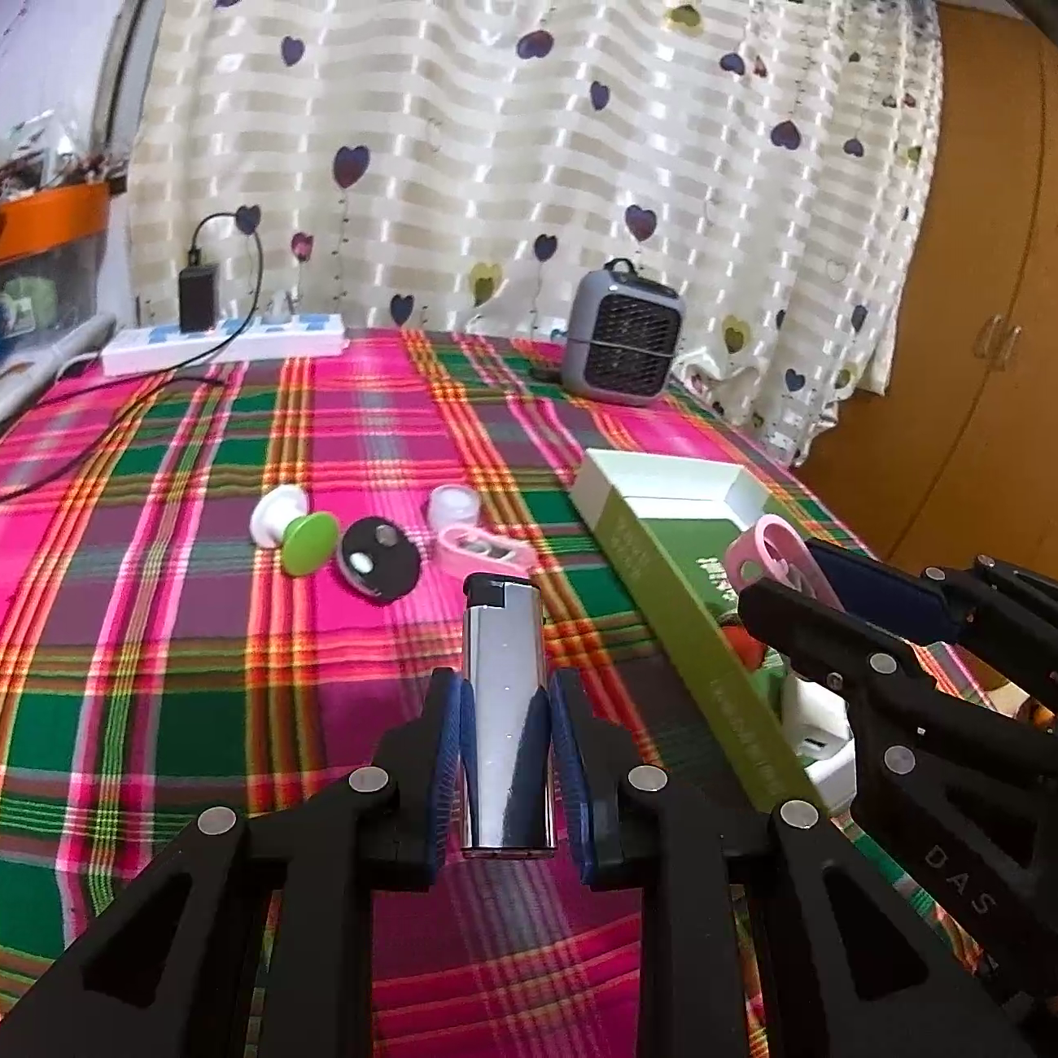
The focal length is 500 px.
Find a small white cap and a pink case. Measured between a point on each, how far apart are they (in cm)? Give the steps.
Small white cap: pixel (454, 507), depth ~ 26.5 cm
Pink case: pixel (483, 554), depth ~ 24.3 cm
Offset across the image ~ 3.0 cm
Depth offset = 26.5 - 24.3 = 2.2 cm
Distance = sqrt(offset across the image**2 + depth offset**2) = sqrt(3.0**2 + 2.2**2) = 3.7 cm
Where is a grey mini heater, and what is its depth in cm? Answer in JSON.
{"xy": [622, 338], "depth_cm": 43.9}
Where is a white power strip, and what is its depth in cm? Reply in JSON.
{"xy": [282, 343], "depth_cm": 42.0}
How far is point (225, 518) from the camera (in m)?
0.244
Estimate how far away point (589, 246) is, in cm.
66.5
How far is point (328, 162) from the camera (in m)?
0.494
